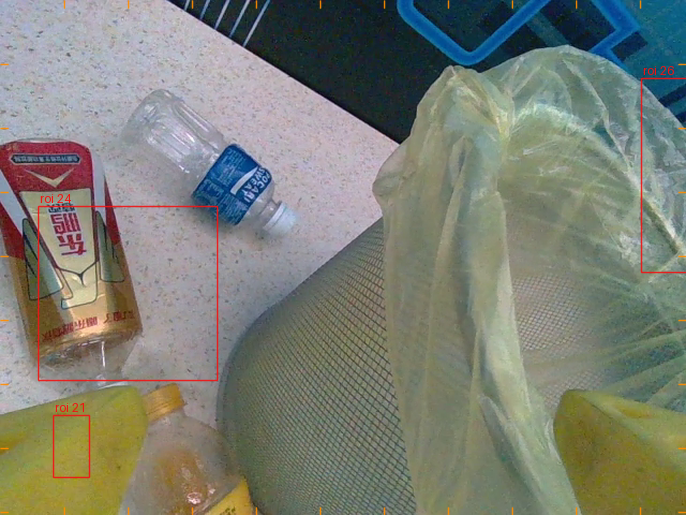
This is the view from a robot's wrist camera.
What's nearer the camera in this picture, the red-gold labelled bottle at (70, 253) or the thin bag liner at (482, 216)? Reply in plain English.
Of the red-gold labelled bottle at (70, 253) and the thin bag liner at (482, 216), nearest the camera position is the thin bag liner.

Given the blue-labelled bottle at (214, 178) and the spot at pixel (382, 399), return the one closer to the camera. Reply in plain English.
Of the spot at pixel (382, 399) and the blue-labelled bottle at (214, 178), the one nearer the lens is the spot at pixel (382, 399).

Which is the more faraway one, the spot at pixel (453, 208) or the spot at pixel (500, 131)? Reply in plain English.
Of the two, the spot at pixel (453, 208) and the spot at pixel (500, 131), the farther is the spot at pixel (500, 131).

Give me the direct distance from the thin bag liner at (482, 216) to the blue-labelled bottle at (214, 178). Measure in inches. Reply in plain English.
As the crow flies, the thin bag liner at (482, 216) to the blue-labelled bottle at (214, 178) is 11.1 in.

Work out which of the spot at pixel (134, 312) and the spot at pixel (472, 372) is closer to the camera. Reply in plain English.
Between the spot at pixel (134, 312) and the spot at pixel (472, 372), the one closer to the camera is the spot at pixel (472, 372).

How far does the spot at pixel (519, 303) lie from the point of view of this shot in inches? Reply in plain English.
The image puts the spot at pixel (519, 303) at a depth of 13.8 in.

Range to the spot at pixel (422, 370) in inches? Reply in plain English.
The spot at pixel (422, 370) lies at roughly 4.8 in from the camera.

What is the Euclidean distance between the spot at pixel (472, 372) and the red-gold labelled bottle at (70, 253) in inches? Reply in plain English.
The distance separating the spot at pixel (472, 372) and the red-gold labelled bottle at (70, 253) is roughly 10.0 in.

